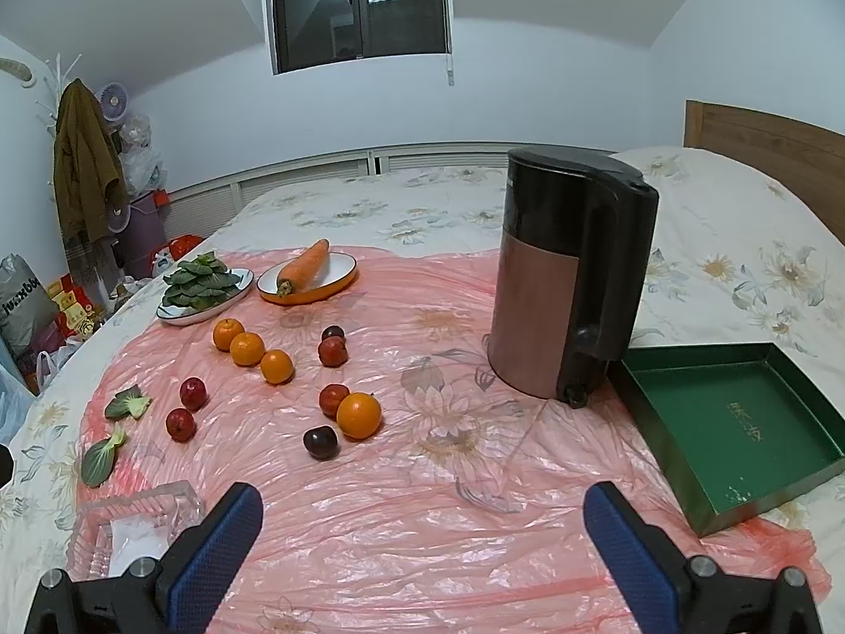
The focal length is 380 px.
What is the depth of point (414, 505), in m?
0.267
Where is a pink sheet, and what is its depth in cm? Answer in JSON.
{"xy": [428, 569], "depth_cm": 22.3}
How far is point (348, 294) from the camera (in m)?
0.560
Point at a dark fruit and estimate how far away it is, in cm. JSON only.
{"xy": [321, 445], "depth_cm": 30.9}
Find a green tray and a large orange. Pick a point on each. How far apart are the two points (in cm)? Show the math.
Green tray: pixel (739, 428), depth ≈ 30.0 cm
Large orange: pixel (359, 411), depth ≈ 32.6 cm
Gap across the image ≈ 39.2 cm
Depth gap = 32.6 − 30.0 = 2.6 cm
Total distance = √(gap across the image² + depth gap²) = √(39.2² + 2.6²) = 39.3 cm
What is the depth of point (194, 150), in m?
1.630
